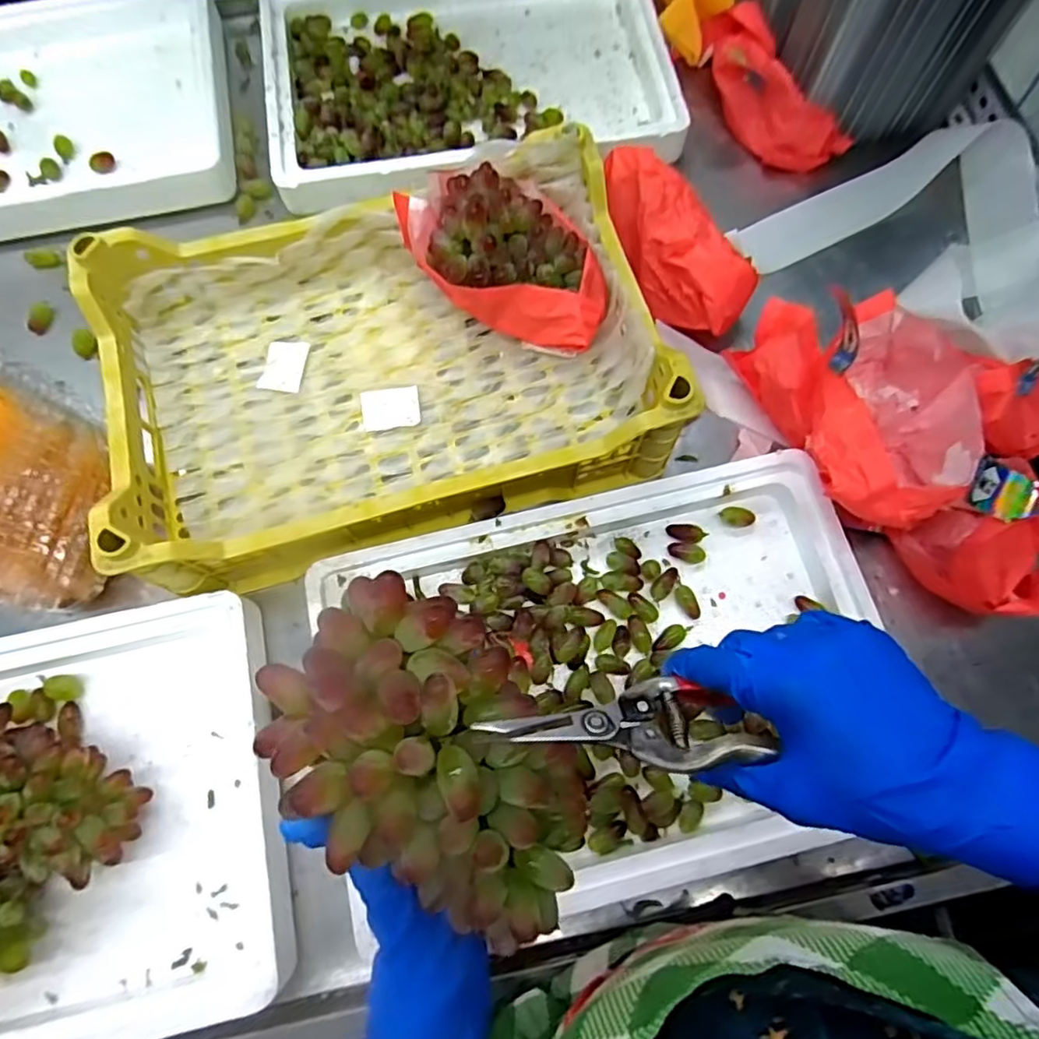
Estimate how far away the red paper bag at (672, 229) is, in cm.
60.6
